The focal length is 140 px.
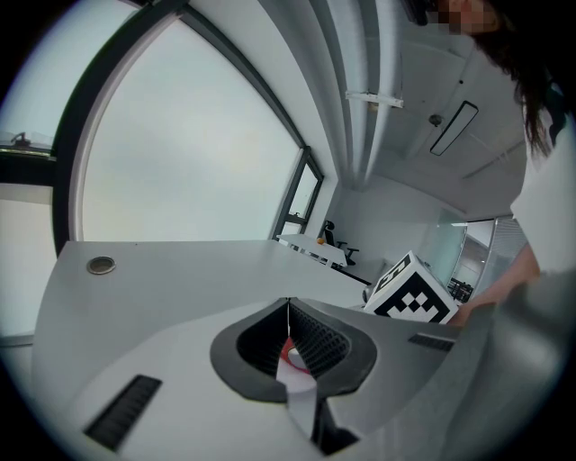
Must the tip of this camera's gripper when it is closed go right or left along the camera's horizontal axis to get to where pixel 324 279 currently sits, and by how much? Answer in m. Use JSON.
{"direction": "right", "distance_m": 0.129}

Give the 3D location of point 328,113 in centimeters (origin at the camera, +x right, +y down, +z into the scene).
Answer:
(33.9, -98.0, 91.0)

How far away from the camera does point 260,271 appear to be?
0.39 m

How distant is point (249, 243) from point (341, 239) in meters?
2.56

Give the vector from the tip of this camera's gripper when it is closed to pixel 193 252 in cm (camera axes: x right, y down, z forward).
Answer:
(-27.2, 0.9, 22.7)

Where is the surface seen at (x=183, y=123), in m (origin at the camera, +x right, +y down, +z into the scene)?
(-0.480, -0.490, 0.433)

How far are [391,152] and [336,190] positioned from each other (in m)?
1.85

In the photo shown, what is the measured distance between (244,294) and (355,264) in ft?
8.41

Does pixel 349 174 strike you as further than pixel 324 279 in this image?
Yes

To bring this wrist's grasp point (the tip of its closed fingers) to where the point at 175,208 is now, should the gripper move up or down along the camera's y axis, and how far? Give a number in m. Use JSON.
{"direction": "up", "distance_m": 0.167}

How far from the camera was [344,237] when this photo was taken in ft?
9.09

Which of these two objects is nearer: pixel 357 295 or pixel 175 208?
pixel 357 295

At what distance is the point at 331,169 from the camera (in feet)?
5.58

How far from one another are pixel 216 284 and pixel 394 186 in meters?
3.37

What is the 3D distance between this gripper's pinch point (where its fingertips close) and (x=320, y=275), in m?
0.44

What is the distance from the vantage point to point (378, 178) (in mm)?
2500

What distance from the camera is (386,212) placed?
95.89 inches

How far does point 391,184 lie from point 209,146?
3.23 m

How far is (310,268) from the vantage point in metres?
0.55

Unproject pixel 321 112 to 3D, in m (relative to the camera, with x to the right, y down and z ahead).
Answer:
(0.256, -0.886, 0.820)

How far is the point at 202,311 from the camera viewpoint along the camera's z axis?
0.17 meters

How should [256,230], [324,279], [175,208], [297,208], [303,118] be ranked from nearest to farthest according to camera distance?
1. [324,279]
2. [175,208]
3. [303,118]
4. [256,230]
5. [297,208]

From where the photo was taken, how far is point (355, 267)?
2.66 metres

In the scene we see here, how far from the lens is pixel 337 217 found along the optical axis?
9.327ft

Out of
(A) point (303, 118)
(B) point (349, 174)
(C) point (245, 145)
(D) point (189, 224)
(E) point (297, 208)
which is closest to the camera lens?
(D) point (189, 224)

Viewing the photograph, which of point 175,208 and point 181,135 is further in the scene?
point 175,208

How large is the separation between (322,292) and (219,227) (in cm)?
79.2
